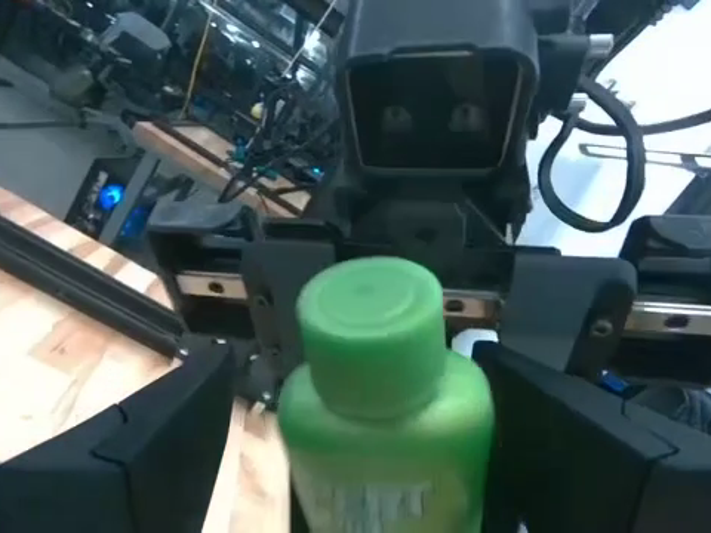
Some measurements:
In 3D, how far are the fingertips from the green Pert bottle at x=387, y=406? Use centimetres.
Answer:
My estimate: 3.3 cm.
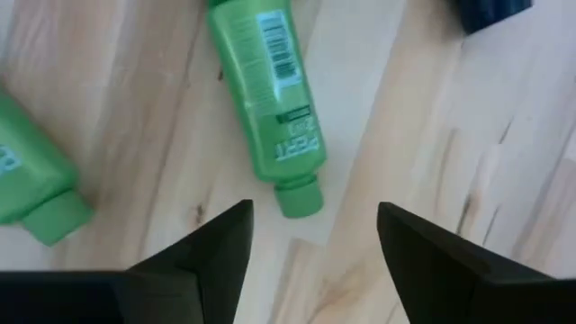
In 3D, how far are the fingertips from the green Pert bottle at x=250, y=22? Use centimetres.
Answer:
My estimate: 8.1 cm.
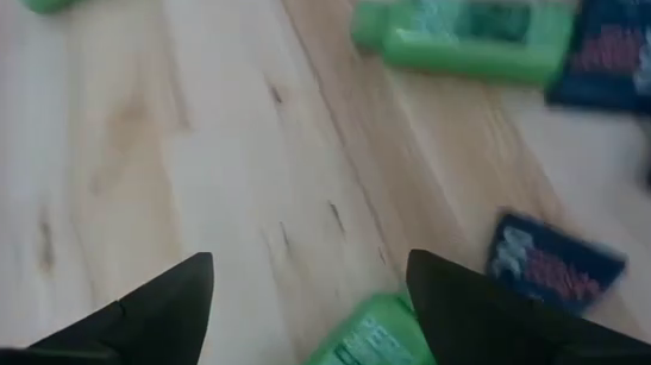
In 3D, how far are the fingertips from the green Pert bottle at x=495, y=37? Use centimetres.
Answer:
My estimate: 13.9 cm.
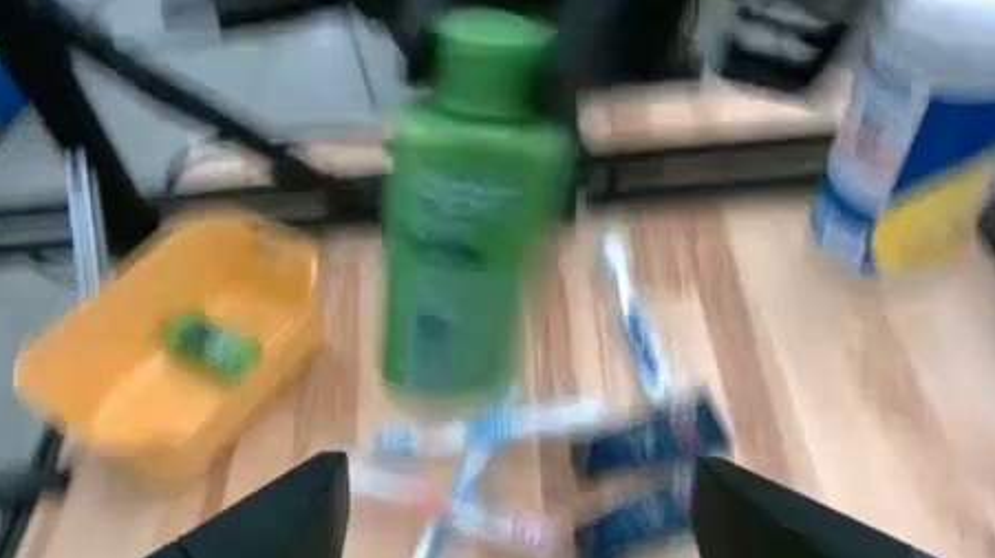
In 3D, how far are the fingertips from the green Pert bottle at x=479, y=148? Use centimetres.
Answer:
My estimate: 8.5 cm.
